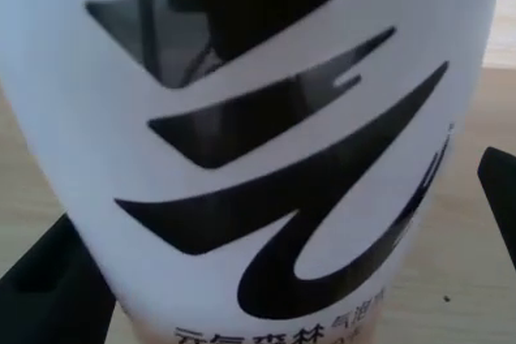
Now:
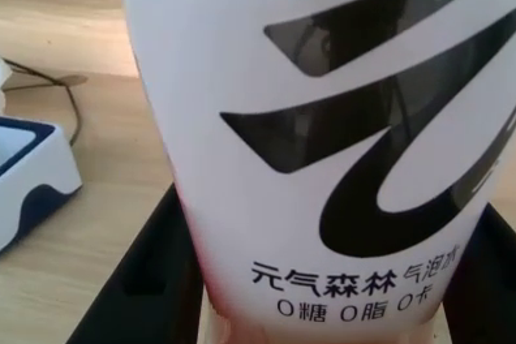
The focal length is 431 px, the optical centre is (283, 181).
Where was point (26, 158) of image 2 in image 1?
out of view
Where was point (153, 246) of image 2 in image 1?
on the gripper
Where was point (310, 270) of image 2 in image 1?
moved
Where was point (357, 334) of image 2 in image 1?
moved
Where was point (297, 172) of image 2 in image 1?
moved
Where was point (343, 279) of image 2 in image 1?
moved
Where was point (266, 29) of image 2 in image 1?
moved
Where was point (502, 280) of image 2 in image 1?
on the gripper
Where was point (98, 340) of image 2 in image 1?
on the gripper
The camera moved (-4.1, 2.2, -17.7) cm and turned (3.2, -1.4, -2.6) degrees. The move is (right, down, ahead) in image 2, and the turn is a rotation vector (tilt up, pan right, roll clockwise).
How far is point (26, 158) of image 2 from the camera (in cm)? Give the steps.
Same point in image 1: out of view, so can't triangulate
Estimated depth: about 34.5 cm
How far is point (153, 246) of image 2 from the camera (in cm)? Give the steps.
Same point in image 1: it moves with the camera, so can't triangulate
Estimated depth: about 9.0 cm
